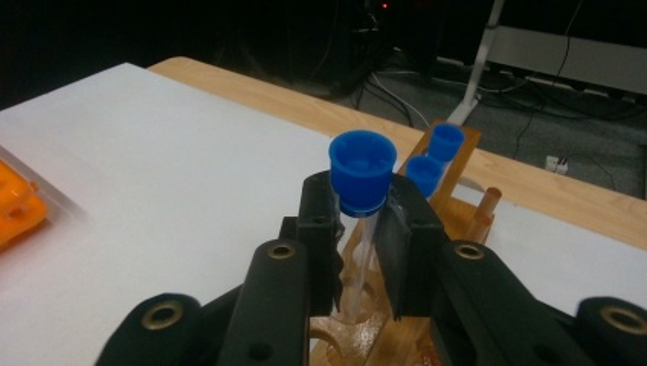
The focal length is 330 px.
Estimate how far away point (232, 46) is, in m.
1.513
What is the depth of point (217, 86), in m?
0.525
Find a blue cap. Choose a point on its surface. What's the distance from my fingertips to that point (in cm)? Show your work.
Where the fingertips would meet: pixel (349, 202), depth ≈ 11.2 cm
Blue cap: pixel (362, 154), depth ≈ 7.6 cm
Ahead = object depth - fingertip depth = 7.6 - 11.2 = -3.6 cm
Right of the fingertips ≈ 0.0 cm
Down from the fingertips ≈ -1.3 cm
Straight-line distance = sqrt(ahead^2 + right^2 + down^2) = sqrt((-3.6)^2 + 0.0^2 + (-1.3)^2) = 3.8 cm
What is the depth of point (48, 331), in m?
0.222
